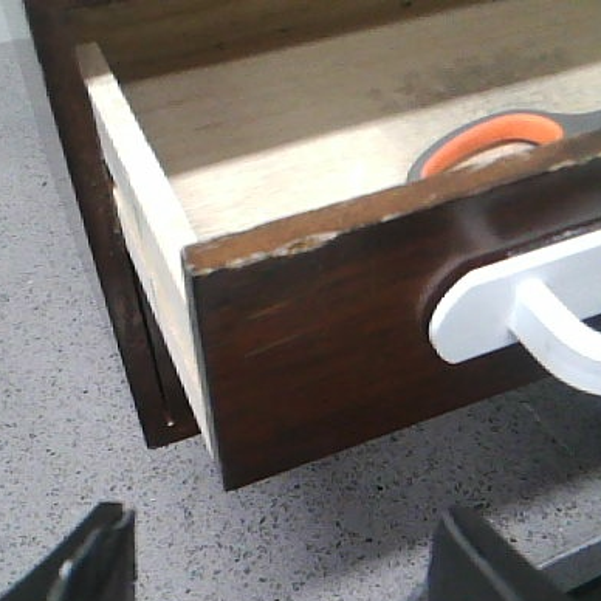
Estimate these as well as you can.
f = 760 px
To reach where the white handle near column 527, row 298 sits, must the scissors near column 521, row 124 move closer to the camera or farther from the camera?
Answer:
closer
What depth direction, closer to the camera or farther from it, takes the drawer near column 262, row 124 to the white handle near column 527, row 298?
Answer:
closer
For the drawer near column 262, row 124 to end up at the white handle near column 527, row 298, does it shift right or left?
Answer:
right
